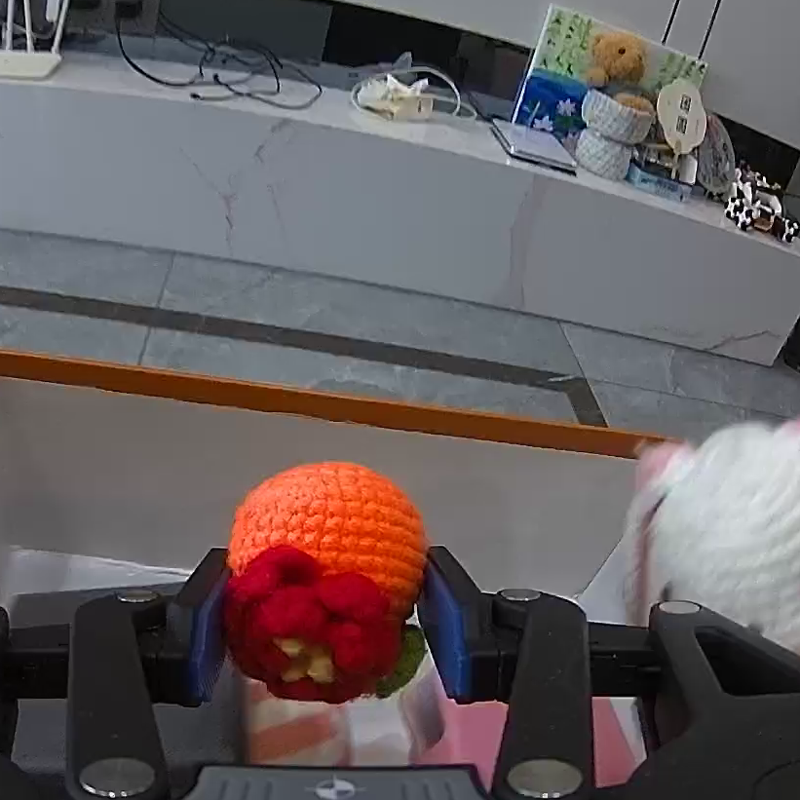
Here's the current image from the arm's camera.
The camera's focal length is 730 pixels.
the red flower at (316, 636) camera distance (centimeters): 11.3
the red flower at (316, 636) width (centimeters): 3.1
